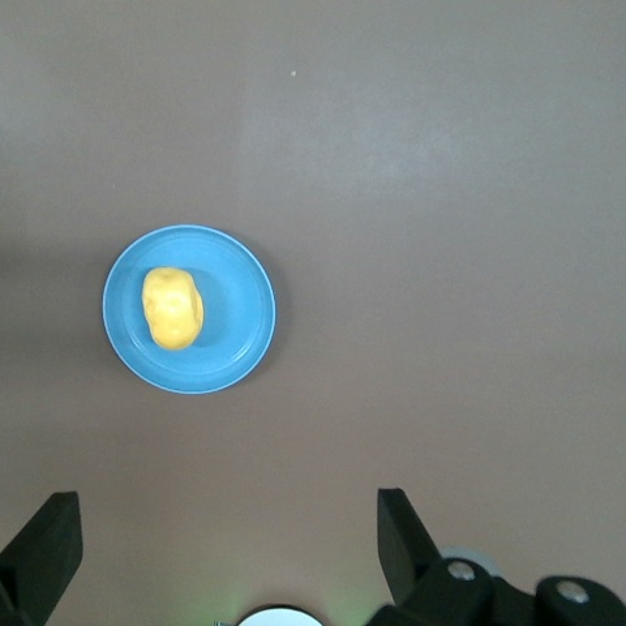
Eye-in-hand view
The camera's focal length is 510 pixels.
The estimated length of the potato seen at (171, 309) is 9.0 cm.
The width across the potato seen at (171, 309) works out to 6.3 cm.
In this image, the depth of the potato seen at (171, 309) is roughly 53.9 cm.
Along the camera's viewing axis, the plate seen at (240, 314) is 59.2 cm out.
